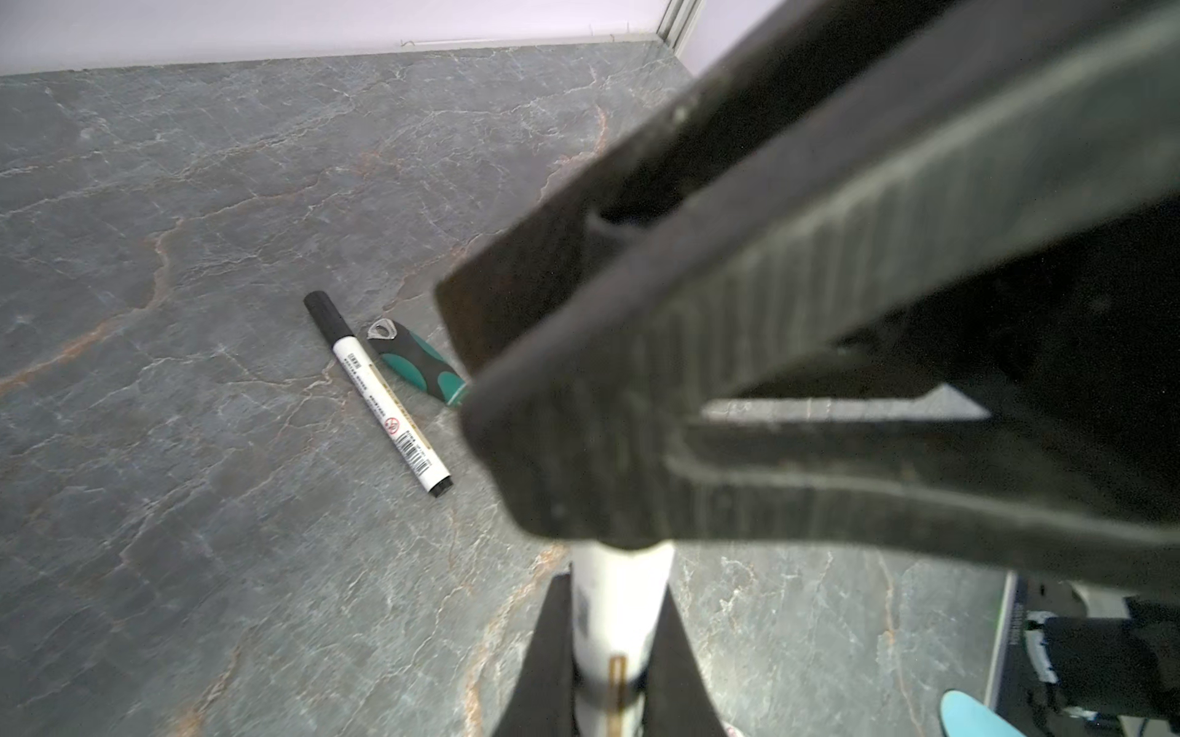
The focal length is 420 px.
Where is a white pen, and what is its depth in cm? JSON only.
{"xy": [424, 462], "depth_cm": 23.0}
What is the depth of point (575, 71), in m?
0.469
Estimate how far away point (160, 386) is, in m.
0.214
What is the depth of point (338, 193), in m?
0.298
